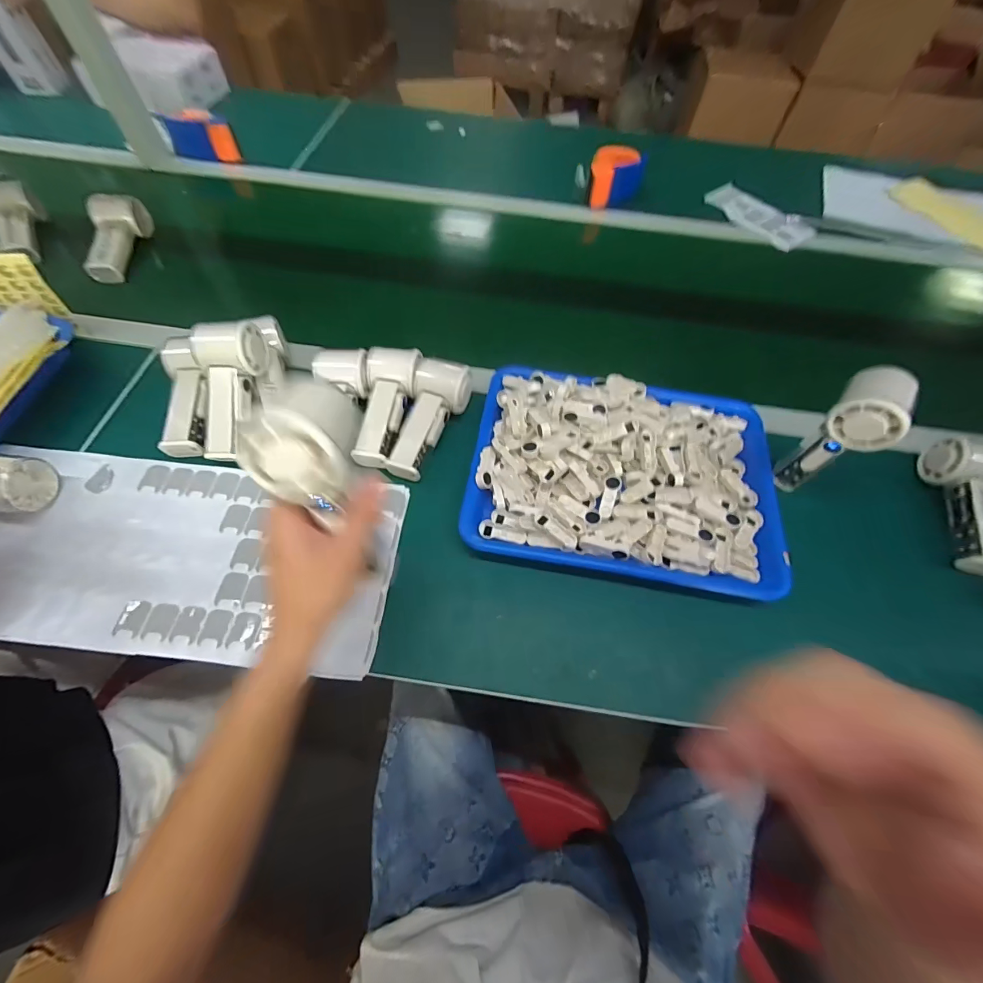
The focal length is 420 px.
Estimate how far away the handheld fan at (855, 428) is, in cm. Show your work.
Opposite edges: (896, 366), (790, 492)
Actual size: about 17.1 cm
Size in the image = sqrt((896 - 790)^2 + (492 - 366)^2) = 165 px
Distance from the camera = focal length * actual size / size in the image = 420 * 17.1 / 165 = 43.5 cm
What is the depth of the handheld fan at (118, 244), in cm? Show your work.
Opposite edges: (116, 194), (116, 284)
Actual size: about 14.0 cm
Size in the image = 284 - 194 = 90 px
Distance from the camera = focal length * actual size / size in the image = 420 * 14.0 / 90 = 65.3 cm
